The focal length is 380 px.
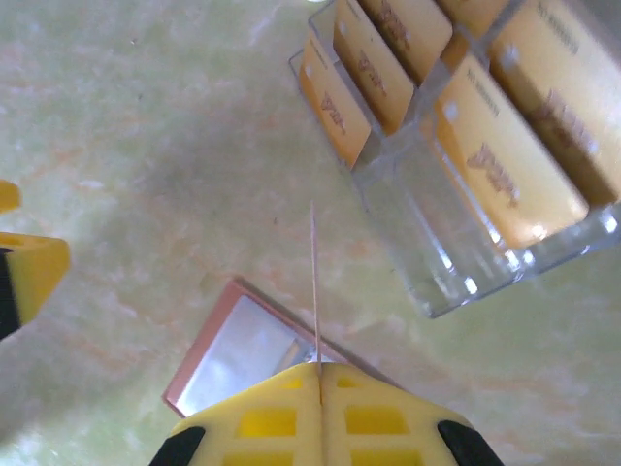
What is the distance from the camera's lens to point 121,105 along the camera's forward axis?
13.57 inches

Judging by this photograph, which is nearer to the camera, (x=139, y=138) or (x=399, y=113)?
(x=399, y=113)

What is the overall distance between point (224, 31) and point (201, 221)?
16.8 cm

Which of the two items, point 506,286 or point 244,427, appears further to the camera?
point 506,286

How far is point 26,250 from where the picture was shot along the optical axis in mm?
155

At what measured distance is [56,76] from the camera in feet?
1.233

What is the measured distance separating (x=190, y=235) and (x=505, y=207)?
226 mm

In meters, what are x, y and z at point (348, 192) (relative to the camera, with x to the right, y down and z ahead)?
(0.025, -0.029, 0.270)

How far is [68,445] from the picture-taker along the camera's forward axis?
0.302 meters

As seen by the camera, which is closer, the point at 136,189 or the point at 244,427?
the point at 244,427

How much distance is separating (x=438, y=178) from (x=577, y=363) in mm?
137

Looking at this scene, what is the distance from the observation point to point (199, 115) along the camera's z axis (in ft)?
1.044

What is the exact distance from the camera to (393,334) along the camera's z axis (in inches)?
9.67

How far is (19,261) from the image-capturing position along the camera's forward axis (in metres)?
0.151

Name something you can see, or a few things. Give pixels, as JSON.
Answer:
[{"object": "clear rack", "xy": [437, 263]}]

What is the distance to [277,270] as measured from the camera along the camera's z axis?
27.6 centimetres

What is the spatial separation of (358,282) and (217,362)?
0.119 meters

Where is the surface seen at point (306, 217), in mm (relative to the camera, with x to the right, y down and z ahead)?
(-5, -11, 276)
